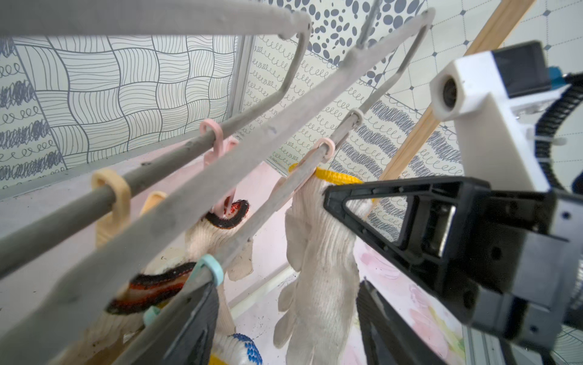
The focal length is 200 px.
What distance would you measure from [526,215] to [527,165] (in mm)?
30

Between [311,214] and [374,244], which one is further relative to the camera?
[311,214]

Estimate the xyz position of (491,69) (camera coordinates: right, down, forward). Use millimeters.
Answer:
(119, -58, 119)

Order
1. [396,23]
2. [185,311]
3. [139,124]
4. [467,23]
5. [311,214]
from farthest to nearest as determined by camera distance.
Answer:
1. [139,124]
2. [396,23]
3. [467,23]
4. [311,214]
5. [185,311]

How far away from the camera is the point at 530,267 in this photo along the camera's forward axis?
0.084m

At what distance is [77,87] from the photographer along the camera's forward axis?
1.045ft

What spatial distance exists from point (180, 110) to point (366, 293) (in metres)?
0.542

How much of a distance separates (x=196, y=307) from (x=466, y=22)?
47.3 centimetres

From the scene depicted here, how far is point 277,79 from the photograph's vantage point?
535mm

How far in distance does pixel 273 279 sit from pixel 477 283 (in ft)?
0.971

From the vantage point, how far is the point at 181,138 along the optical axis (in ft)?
1.680

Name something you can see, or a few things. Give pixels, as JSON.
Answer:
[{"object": "teal peg", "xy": [211, 268]}]

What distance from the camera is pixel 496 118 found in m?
0.117

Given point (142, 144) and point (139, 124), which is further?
point (142, 144)

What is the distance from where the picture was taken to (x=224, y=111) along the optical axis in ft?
2.059

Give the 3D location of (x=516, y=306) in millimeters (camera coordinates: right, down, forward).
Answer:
(97, 51, 87)

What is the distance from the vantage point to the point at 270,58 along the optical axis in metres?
0.524

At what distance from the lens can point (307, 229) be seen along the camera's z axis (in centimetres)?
16.1
